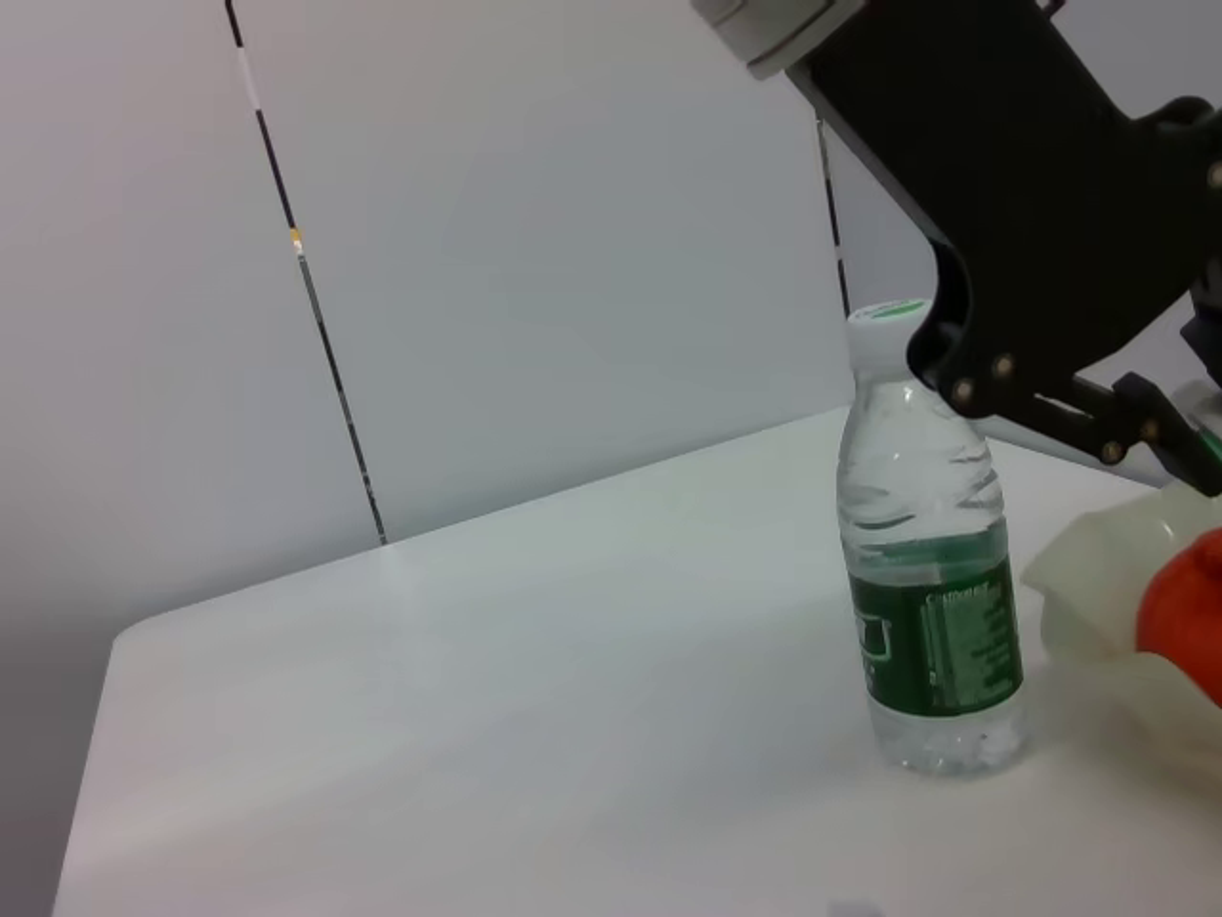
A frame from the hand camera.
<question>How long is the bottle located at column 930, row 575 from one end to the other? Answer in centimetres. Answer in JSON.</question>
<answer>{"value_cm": 17.9}</answer>
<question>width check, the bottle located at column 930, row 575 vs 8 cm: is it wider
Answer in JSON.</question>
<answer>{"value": false}</answer>
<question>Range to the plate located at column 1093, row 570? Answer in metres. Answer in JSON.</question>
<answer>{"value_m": 0.482}</answer>
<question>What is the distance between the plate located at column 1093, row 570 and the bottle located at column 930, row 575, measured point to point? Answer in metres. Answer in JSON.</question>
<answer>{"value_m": 0.109}</answer>
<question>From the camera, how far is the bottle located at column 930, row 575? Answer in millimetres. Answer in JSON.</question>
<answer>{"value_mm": 413}</answer>
